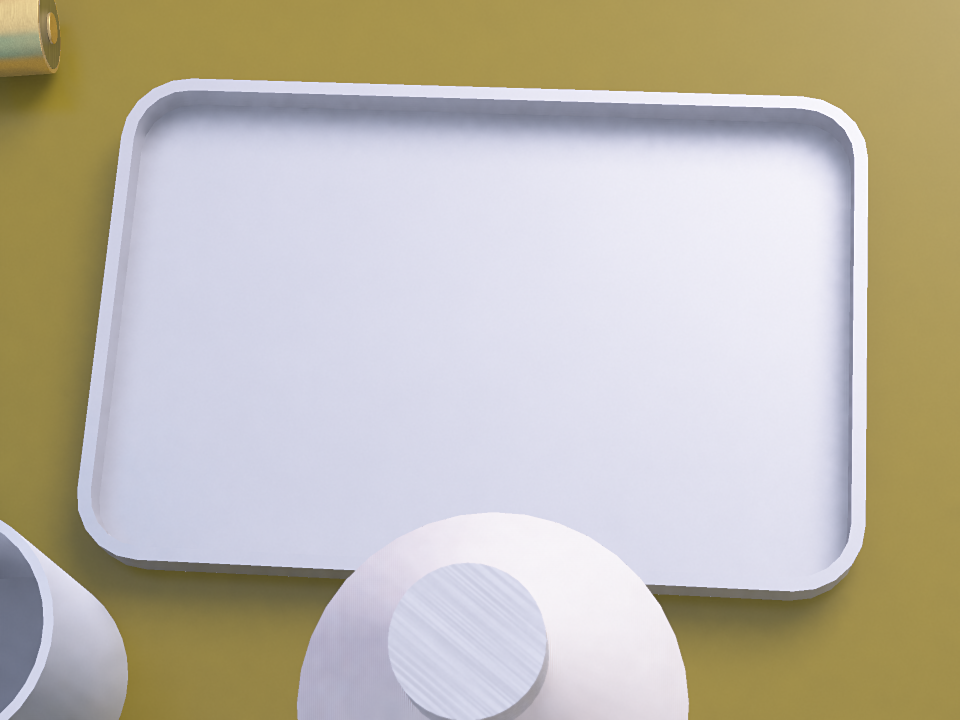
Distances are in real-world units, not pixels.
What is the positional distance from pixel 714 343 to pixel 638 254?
1.67 inches

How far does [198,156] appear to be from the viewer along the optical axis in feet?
2.520

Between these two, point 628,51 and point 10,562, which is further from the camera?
point 628,51

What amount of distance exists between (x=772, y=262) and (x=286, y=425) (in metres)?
0.181

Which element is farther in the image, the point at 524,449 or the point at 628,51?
the point at 628,51

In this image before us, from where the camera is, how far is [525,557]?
450mm

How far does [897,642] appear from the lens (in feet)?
2.297

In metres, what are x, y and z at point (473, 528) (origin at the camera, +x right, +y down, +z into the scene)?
(-0.001, 0.038, 0.471)

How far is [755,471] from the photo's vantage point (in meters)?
0.718

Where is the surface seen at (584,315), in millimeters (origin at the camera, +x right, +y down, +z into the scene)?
(37, -16, 739)

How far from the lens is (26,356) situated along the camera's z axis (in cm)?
75.2

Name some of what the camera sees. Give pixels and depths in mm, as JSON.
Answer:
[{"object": "tray", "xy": [483, 329], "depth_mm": 740}]

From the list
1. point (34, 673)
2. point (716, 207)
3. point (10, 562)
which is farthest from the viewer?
point (716, 207)

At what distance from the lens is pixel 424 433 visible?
730mm

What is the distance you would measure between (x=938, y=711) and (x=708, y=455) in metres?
0.114

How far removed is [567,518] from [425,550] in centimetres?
25.9

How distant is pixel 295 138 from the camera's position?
768mm

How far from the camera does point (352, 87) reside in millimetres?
759
